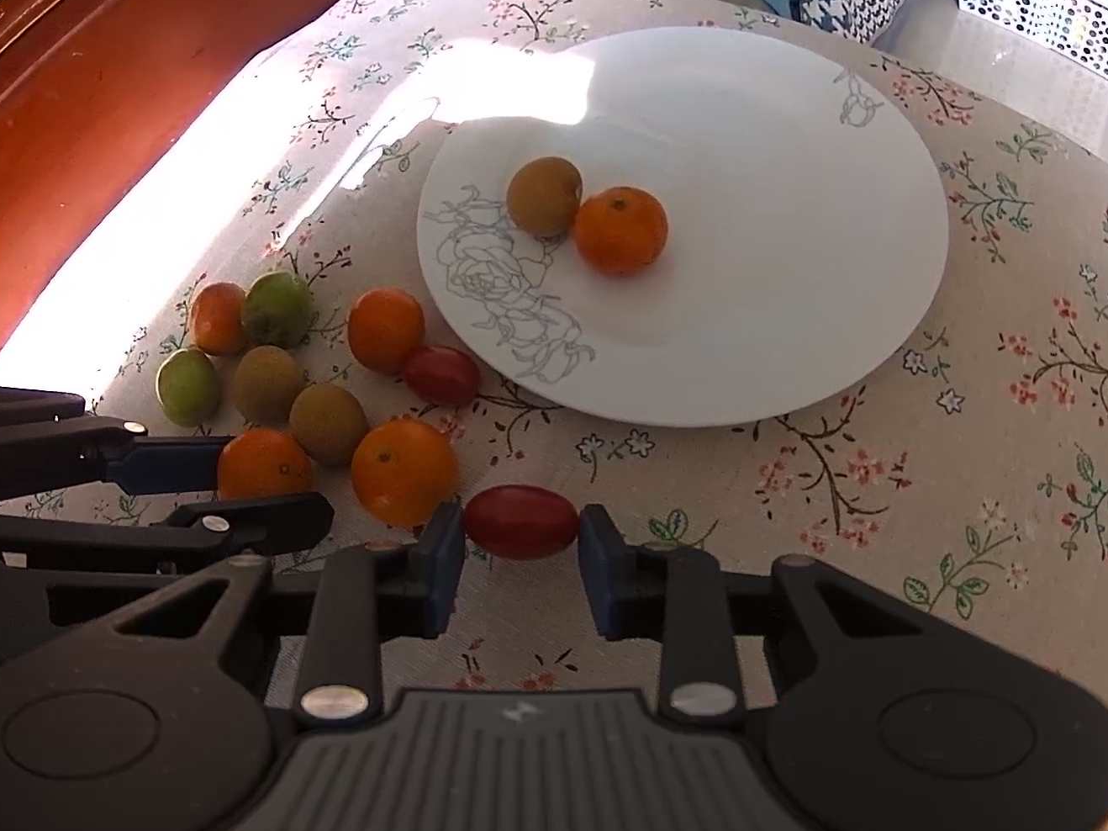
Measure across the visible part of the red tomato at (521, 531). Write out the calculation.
Actual span ≈ 1.8 cm
Edge pixels: (521, 484), (521, 559)
Apparent span = 559 - 484 = 75 px
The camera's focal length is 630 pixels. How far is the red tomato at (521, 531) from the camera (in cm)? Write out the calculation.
Depth = focal length · actual span / apparent span = 630 · 1.8 / 75 = 15.1 cm
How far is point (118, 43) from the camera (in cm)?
29.9
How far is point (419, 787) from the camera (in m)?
0.045
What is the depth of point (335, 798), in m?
0.043
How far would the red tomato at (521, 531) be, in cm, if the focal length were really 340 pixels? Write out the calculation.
Depth = focal length · actual span / apparent span = 340 · 1.8 / 75 = 8.2 cm
